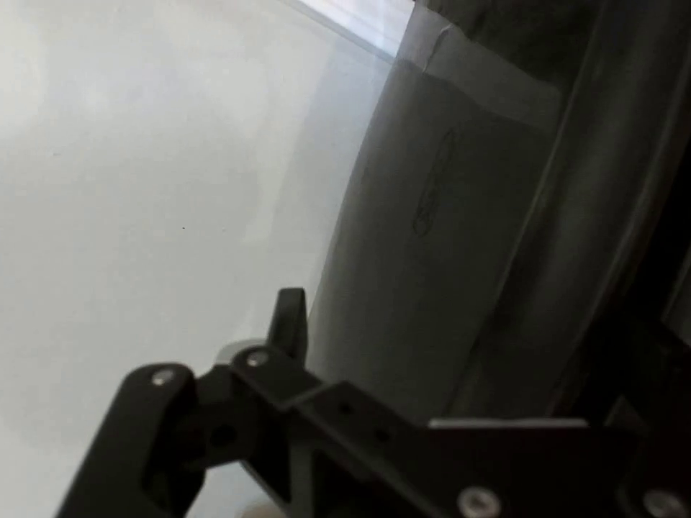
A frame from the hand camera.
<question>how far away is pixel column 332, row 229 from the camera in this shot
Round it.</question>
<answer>Roughly 0.46 m.</answer>
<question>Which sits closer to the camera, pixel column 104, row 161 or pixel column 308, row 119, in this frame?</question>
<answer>Pixel column 104, row 161.</answer>
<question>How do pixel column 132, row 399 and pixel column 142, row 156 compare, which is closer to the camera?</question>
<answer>Pixel column 132, row 399.</answer>
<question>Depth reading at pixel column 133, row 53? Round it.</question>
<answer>Roughly 0.38 m.</answer>
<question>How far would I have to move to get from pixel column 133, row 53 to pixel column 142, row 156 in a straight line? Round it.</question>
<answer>Roughly 0.07 m.</answer>
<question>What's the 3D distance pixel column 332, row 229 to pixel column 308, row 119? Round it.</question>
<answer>Roughly 0.10 m.</answer>
